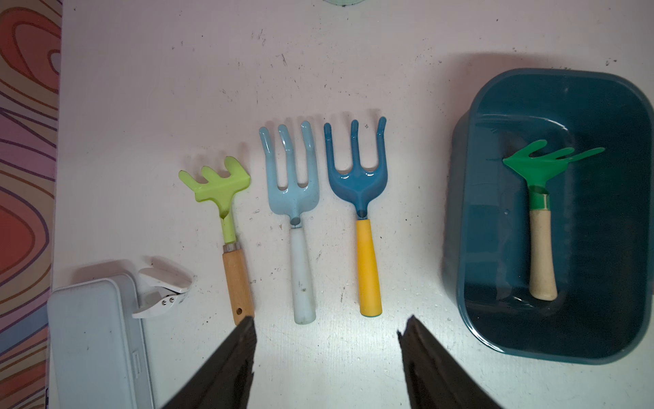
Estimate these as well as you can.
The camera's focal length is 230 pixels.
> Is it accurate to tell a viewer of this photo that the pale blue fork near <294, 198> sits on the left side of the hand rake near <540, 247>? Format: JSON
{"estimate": "yes"}
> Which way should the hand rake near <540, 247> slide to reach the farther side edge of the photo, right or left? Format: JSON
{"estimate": "left"}
